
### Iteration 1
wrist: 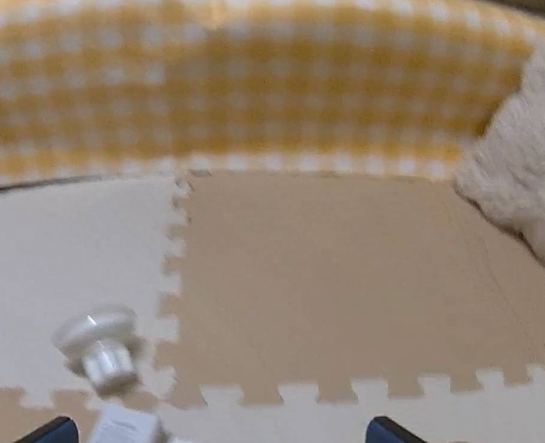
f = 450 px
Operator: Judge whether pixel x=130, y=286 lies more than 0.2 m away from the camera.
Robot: Yes.
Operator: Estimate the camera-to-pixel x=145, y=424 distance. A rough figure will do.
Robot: 0.21 m.
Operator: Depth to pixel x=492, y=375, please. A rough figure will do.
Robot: 0.28 m.

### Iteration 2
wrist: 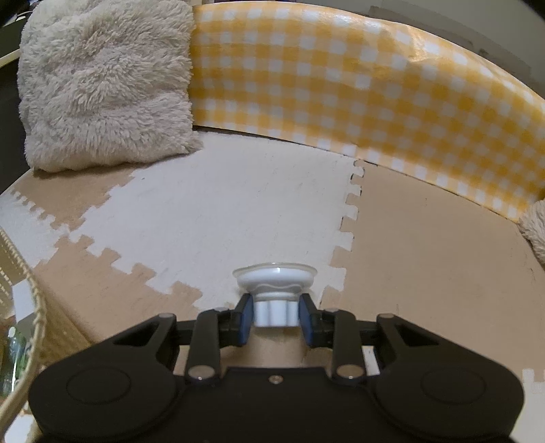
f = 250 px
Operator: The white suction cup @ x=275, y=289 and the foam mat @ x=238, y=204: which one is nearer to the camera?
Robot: The white suction cup.
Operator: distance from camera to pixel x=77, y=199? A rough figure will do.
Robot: 0.26 m.
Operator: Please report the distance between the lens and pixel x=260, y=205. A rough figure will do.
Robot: 0.27 m.
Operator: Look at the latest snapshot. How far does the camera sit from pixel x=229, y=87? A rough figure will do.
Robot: 0.34 m.

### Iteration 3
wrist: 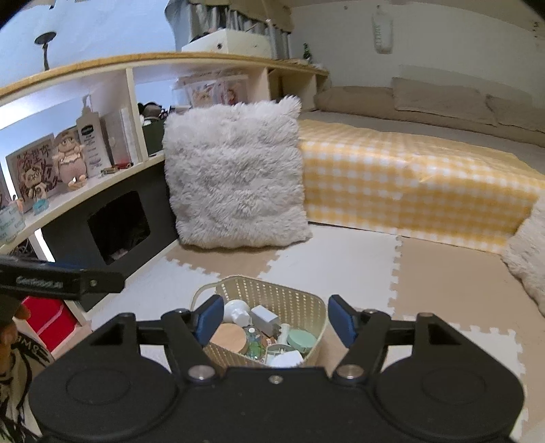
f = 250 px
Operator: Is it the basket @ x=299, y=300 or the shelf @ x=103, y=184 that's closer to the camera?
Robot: The basket.
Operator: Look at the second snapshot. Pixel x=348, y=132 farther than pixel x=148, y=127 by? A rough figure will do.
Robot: 0.06 m.

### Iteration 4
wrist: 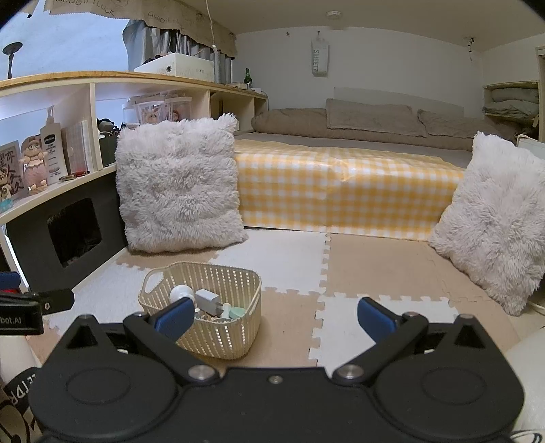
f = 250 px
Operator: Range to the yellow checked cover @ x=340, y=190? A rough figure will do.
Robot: 0.67 m.
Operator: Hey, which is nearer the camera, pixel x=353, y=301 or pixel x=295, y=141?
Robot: Pixel x=353, y=301.
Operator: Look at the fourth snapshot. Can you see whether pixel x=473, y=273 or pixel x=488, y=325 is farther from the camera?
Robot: Pixel x=473, y=273.
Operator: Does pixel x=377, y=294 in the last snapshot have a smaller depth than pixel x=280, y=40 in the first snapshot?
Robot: No.
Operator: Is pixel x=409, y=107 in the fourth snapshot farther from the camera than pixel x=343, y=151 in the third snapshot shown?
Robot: Yes.
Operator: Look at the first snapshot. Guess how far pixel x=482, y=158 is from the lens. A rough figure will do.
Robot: 0.46 m.
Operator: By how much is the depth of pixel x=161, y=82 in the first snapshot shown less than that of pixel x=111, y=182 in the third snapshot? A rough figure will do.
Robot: 0.06 m.
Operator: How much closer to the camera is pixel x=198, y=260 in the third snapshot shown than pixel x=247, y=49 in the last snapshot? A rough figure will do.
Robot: 1.11 m.
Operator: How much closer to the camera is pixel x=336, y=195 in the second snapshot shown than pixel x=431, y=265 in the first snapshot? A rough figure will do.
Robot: 0.09 m.
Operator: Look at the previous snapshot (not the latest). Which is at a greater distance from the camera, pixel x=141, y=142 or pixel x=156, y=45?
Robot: Pixel x=156, y=45.
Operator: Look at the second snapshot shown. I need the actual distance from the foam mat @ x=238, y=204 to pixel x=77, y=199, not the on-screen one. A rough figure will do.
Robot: 0.23 m.
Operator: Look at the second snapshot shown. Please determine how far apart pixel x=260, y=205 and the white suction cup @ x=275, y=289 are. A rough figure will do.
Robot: 0.15 m.
